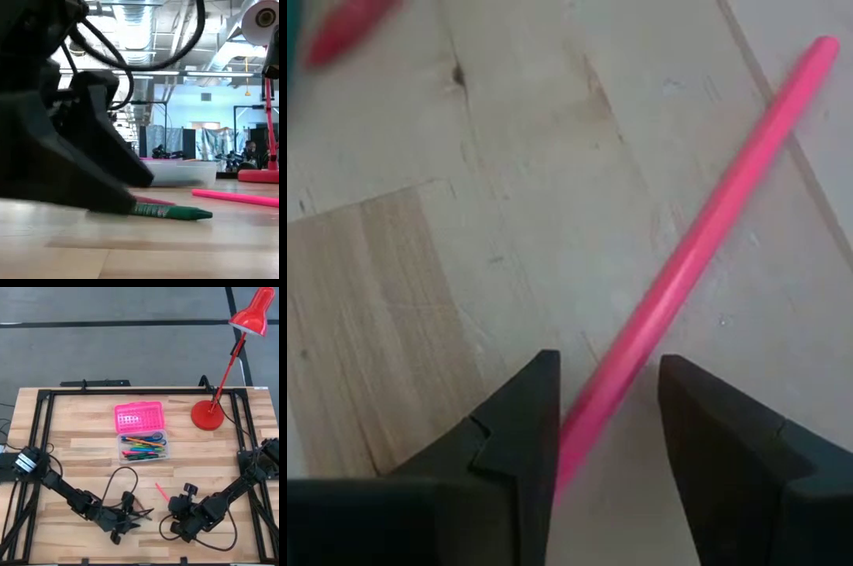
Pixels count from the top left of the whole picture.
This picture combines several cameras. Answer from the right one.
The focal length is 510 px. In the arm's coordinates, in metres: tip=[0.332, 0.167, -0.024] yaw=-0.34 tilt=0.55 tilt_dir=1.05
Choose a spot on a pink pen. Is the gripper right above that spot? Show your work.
Pink pen: pixel (600, 412)
Spot straight below the gripper: (611, 374)
Gap right in the picture ≈ -0.005 m
Gap up in the picture ≈ -0.008 m
Picture right, in the arm's axes = (cos(yaw), sin(yaw)) = (cos(-0.34), sin(-0.34)) = (0.943, -0.333)
Picture up, in the arm's axes = (-sin(yaw), cos(yaw)) = (0.333, 0.943)
Move = gap right × picture right + gap up × picture up = -0.005 × (0.943, -0.333) + (-0.008) × (0.333, 0.943) = (-0.007, -0.006) m
New position = tip + move = (0.332, 0.167) + (-0.007, -0.006) = (0.325, 0.161) m
Distance to move = √((-0.007)² + (-0.006)²) = 0.009 m
Lined up (within 0.02 m)? 0.009 < 0.02, so yes
